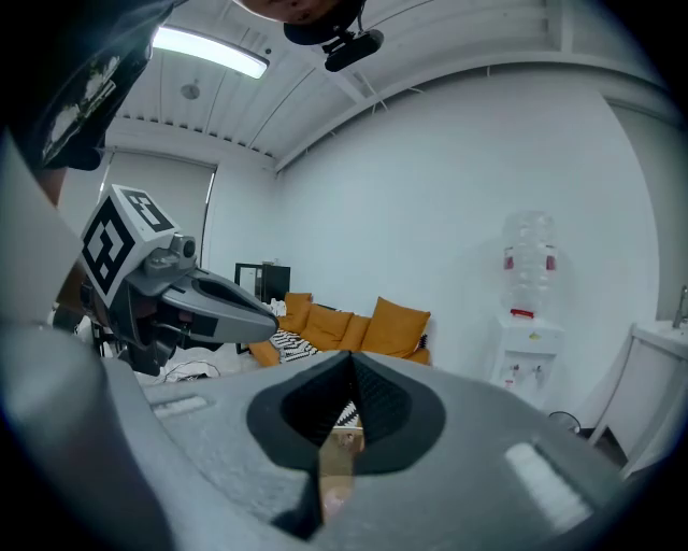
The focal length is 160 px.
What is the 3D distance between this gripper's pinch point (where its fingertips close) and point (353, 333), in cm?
122.8

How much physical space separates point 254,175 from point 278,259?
161.2 centimetres

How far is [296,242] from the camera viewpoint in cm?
224.8

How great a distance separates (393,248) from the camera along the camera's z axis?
1278mm

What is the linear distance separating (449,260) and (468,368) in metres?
0.759

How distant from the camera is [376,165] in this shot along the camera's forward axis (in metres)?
1.404

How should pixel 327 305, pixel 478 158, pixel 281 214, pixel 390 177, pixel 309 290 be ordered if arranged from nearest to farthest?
1. pixel 478 158
2. pixel 390 177
3. pixel 327 305
4. pixel 309 290
5. pixel 281 214

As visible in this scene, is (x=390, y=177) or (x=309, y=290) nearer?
(x=390, y=177)

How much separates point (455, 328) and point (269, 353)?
1455mm

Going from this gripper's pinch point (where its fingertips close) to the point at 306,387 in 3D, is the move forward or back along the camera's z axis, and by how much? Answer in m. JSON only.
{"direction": "back", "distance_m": 0.036}

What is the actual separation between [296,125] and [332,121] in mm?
658

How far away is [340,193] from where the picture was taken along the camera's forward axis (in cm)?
171.2

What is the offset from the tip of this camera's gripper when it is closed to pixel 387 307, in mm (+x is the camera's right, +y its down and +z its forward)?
(309, 238, 1100)

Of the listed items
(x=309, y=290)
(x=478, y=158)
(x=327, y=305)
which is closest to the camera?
(x=478, y=158)

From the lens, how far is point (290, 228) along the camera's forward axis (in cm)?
238.7

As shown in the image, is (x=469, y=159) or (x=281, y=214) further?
(x=281, y=214)

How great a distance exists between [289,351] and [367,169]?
1.853 meters

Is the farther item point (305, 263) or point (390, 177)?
point (305, 263)

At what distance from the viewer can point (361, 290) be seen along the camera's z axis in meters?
1.472

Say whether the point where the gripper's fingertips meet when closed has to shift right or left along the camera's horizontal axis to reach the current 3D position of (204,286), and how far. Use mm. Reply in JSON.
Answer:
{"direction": "left", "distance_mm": 152}

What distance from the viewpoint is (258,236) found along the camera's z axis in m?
2.577

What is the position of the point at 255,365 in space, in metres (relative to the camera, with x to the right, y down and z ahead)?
(-1.035, 1.067, 1.493)

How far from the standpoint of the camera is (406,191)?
1210 millimetres

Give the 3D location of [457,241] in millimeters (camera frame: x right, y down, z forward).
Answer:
(739, -189, 965)

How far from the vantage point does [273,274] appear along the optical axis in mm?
2109

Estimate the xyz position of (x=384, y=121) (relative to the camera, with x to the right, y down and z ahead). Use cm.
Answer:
(38.2, -158.2, 133.8)

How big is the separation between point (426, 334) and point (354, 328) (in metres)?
0.559
